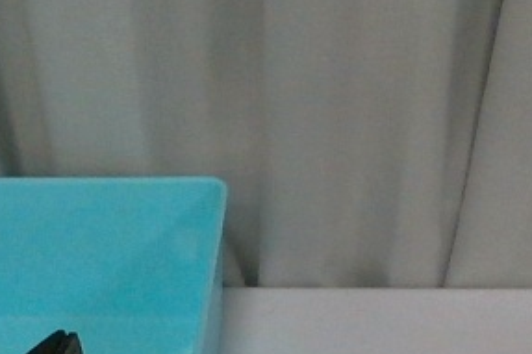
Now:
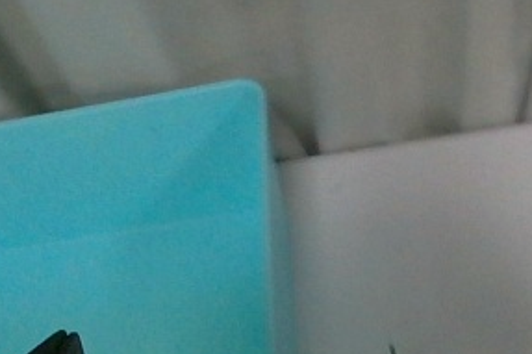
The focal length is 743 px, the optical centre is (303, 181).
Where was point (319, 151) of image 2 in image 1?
[258, 283]
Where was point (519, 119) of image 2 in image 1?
[441, 283]
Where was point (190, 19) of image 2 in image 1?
[176, 122]
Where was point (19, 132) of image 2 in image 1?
[0, 191]
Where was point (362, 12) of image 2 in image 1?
[318, 144]
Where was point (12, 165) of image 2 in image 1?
out of view
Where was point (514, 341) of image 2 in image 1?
out of view
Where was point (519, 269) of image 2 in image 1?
out of view
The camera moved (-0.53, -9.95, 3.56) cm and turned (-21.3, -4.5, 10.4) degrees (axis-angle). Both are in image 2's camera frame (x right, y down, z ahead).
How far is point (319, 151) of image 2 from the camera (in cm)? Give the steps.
Same point in image 1: (258, 283)
Lens distortion: small
With the camera's turn undone = (258, 283) rotated by (21.3, 4.5, -10.4) degrees = (310, 6)
Disparity in y = 6 - 151 = -145 px
Pixels from centre = 6 - 181 = -175 px
Depth = (focal length × move down - pixels from centre × move ahead) / disparity = (743 × (-9.95) - (-175) × 3.56) / (-145) = (-7392.85 - (-623)) / (-145) = -6769.85 / (-145) = 46.7 cm
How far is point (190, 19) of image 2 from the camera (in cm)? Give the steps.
Same point in image 1: (176, 122)
Lens distortion: small
With the camera's turn undone = (176, 122) rotated by (21.3, 4.5, -10.4) degrees = (190, -153)
Disparity in y = -153 - 19 = -172 px
Pixels from centre = -153 - 181 = -334 px
Depth = (focal length × move down - pixels from centre × move ahead) / disparity = (743 × (-9.95) - (-334) × 3.56) / (-172) = (-7392.85 - (-1189.04)) / (-172) = -6203.81 / (-172) = 36.1 cm
